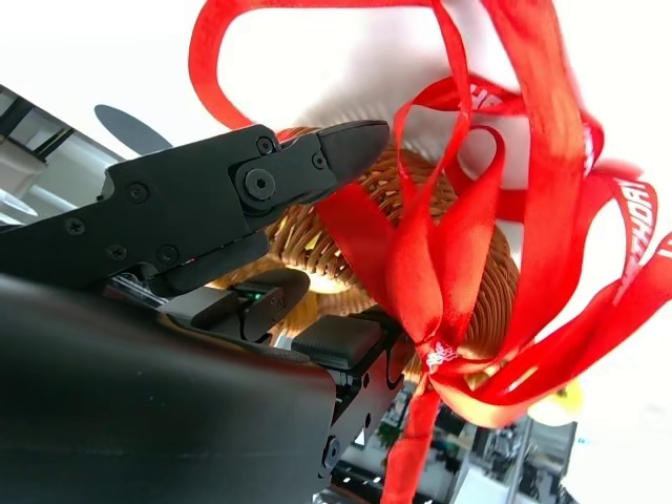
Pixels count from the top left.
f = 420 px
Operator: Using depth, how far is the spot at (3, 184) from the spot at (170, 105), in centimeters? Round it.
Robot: ~292 cm
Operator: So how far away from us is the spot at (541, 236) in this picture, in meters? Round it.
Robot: About 0.14 m.
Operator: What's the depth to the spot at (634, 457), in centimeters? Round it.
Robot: 39 cm from the camera.
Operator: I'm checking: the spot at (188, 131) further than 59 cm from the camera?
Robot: no
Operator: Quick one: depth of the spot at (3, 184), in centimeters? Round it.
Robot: Roughly 248 cm from the viewpoint.
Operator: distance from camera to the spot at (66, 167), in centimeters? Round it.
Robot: That's 320 cm.
